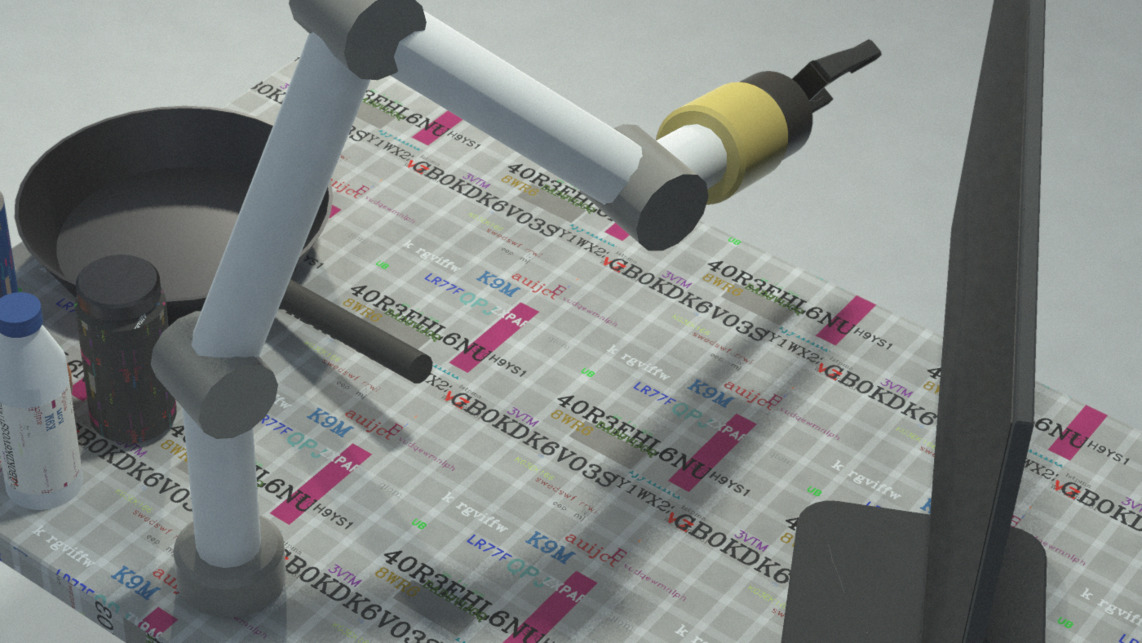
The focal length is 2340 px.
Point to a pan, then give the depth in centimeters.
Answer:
(173, 213), 183.0 centimeters

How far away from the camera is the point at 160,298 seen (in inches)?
62.49

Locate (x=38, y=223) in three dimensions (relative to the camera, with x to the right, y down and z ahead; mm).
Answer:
(-407, -75, 1784)

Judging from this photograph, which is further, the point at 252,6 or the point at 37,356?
the point at 252,6

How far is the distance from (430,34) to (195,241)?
1.741ft

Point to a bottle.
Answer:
(35, 410)

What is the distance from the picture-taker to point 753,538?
159.6 cm

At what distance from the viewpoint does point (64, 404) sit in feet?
5.075

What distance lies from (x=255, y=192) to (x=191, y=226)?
18.46 inches

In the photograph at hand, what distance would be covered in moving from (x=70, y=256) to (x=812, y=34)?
164.0cm

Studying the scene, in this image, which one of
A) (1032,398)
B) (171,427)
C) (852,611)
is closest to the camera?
(1032,398)

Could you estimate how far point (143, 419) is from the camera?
5.325 ft

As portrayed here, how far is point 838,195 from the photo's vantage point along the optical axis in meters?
2.951

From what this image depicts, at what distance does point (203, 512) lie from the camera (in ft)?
4.859

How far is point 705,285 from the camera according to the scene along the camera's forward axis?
5.891 ft

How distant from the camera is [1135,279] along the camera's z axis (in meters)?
2.848

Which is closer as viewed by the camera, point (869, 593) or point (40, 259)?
point (869, 593)

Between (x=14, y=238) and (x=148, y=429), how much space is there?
126.6cm

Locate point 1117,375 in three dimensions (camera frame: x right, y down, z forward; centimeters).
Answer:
(63.6, 6.3, 271.5)
